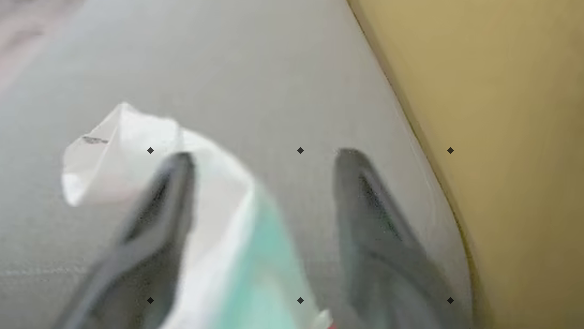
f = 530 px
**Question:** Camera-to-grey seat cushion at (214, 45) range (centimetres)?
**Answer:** 74.4

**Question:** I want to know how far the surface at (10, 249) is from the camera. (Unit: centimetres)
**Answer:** 45.2

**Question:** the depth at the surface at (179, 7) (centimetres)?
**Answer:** 89.5

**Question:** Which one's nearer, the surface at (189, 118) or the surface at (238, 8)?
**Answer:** surface at (189, 118)

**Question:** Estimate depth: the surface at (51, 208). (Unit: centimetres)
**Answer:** 47.3

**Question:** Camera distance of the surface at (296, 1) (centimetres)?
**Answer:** 92.6

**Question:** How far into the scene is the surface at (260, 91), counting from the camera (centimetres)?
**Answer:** 63.0

